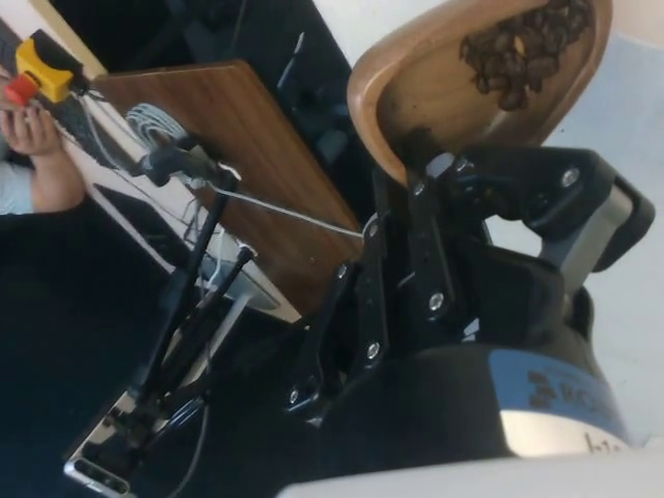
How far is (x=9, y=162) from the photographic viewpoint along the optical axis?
158.5 cm

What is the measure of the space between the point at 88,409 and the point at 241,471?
0.898 meters

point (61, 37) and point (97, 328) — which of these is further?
point (97, 328)

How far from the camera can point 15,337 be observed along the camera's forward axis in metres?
2.316

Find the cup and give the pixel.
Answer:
(457,73)

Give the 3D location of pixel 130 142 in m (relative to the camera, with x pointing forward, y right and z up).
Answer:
(1.122, -0.361, 0.207)

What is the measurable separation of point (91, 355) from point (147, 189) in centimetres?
110.0

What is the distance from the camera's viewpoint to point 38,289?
237.7 cm

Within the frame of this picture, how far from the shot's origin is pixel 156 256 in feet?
5.902

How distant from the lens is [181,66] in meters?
0.761

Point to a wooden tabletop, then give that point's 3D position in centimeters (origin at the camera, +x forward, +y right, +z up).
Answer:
[229, 136], at (80.7, -13.4, 15.8)

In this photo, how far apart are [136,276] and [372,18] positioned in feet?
6.488

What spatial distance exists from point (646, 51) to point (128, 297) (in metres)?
2.108

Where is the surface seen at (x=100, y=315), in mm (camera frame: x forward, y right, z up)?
(2237, -825, -198)

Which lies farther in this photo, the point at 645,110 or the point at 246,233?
the point at 246,233

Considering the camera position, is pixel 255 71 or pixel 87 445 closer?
pixel 255 71

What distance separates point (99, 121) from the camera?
1126 millimetres

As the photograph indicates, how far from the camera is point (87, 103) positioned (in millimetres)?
1085

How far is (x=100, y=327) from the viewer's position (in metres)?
2.217
